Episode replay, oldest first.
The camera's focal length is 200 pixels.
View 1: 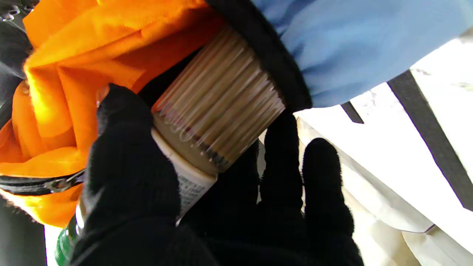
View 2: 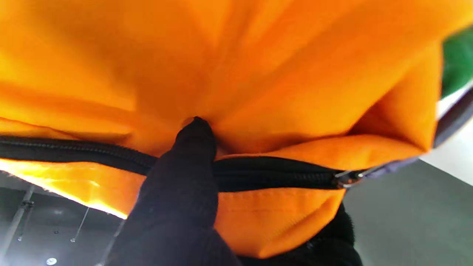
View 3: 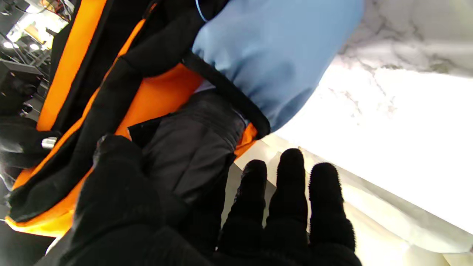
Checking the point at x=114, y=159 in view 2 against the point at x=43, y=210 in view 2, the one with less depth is the point at x=114, y=159 in view 2.
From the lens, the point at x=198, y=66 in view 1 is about nine centimetres away.
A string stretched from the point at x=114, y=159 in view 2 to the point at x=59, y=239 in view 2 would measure three hundred forty-two centimetres.
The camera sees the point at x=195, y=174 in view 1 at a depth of ten centimetres.
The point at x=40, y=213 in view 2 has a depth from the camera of two hundred forty-three centimetres.
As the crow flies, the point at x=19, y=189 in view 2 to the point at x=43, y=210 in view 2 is thirty-seven centimetres.
